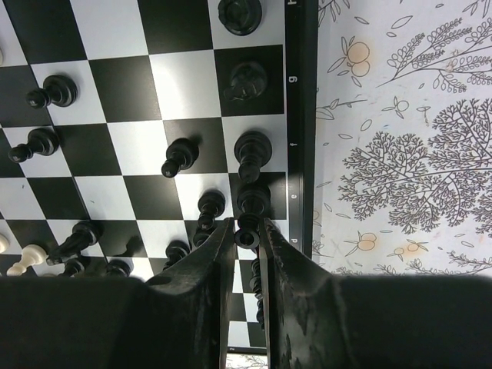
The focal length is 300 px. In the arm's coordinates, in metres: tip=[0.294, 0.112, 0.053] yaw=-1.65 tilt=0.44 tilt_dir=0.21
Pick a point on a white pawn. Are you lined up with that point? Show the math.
White pawn: at (34, 255)
Spot straight below the gripper: (245, 226)
Error right in the picture: about -0.153 m
Error up in the picture: about -0.050 m
Picture right, in the arm's axes = (cos(yaw), sin(yaw)) = (cos(-1.65), sin(-1.65)) = (-0.079, -0.997)
Picture up, in the arm's axes = (-sin(yaw), cos(yaw)) = (0.997, -0.079)
Move = error right * picture right + error up * picture up = -0.153 * (-0.079, -0.997) + (-0.050) * (0.997, -0.079) = (-0.038, 0.156) m
Target = tip + move = (0.294, 0.112) + (-0.038, 0.156) = (0.256, 0.268) m
Length of the move = sqrt((-0.038)^2 + 0.156^2) = 0.161 m
Lined up (within 0.02 m)? 0.161 >= 0.02, so no
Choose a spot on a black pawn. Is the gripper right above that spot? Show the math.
Black pawn: at (43, 144)
Spot straight below the gripper: (245, 226)
Error right in the picture: about -0.112 m
Error up in the picture: about 0.034 m
Picture right, in the arm's axes = (cos(yaw), sin(yaw)) = (cos(-1.65), sin(-1.65)) = (-0.079, -0.997)
Picture up, in the arm's axes = (-sin(yaw), cos(yaw)) = (0.997, -0.079)
Move = error right * picture right + error up * picture up = -0.112 * (-0.079, -0.997) + 0.034 * (0.997, -0.079) = (0.043, 0.109) m
Target = tip + move = (0.294, 0.112) + (0.043, 0.109) = (0.337, 0.221) m
Length of the move = sqrt(0.043^2 + 0.109^2) = 0.117 m
Lined up (within 0.02 m)? 0.117 >= 0.02, so no
